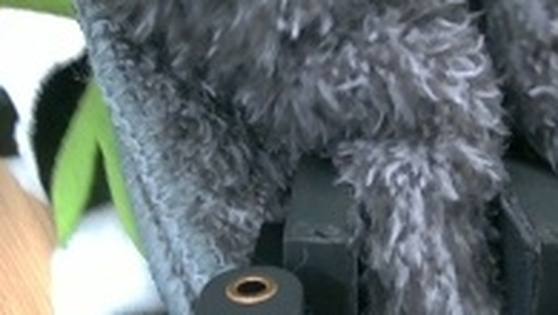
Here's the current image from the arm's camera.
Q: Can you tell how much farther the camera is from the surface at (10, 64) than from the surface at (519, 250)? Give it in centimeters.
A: ~12.3 centimetres.
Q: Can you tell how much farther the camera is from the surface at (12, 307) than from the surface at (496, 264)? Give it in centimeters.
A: ~15.7 centimetres.
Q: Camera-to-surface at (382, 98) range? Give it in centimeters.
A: ~8.9 centimetres.
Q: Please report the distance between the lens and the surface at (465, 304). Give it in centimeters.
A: ~8.0 centimetres.
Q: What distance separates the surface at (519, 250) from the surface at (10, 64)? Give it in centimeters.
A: ~17.1 centimetres.
